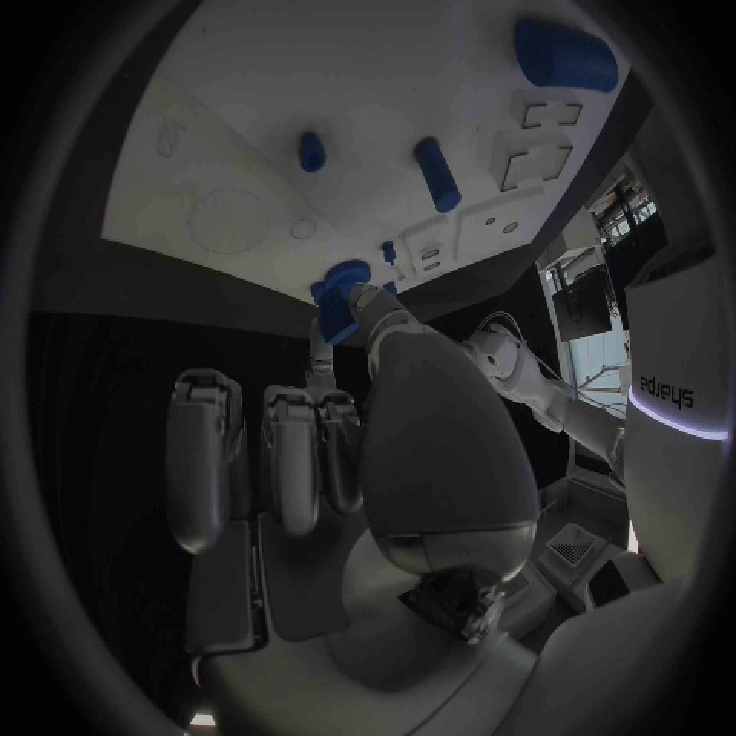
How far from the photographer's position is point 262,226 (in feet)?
0.454

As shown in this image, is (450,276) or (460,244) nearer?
(460,244)

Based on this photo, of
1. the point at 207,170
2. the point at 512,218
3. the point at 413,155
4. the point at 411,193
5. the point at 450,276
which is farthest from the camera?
the point at 450,276

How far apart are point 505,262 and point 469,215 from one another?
254mm

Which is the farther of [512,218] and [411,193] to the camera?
[512,218]

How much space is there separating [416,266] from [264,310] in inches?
8.91

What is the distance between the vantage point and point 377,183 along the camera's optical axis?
0.397 feet

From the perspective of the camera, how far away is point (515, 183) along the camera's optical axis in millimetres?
122

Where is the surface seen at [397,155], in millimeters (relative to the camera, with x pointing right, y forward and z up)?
(22, 102, 107)

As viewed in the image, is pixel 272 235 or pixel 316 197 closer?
pixel 316 197

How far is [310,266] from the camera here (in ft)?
0.704

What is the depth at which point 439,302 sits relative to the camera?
52.9 centimetres

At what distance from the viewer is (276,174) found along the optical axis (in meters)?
0.103

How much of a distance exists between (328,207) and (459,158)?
109 mm

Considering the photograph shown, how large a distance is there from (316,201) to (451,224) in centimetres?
15.9

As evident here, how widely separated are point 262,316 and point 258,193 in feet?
0.678

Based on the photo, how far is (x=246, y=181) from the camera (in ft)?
0.321

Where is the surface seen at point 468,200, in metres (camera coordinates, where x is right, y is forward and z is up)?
(0.109, 0.169, 0.139)

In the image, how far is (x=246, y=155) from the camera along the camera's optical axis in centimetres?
8.3

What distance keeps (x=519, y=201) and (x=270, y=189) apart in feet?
0.817

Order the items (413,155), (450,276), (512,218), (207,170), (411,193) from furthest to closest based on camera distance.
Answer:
(450,276) → (512,218) → (411,193) → (413,155) → (207,170)

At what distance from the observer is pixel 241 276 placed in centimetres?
18.5

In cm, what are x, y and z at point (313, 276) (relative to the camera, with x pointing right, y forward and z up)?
(-6.0, 23.6, 8.8)
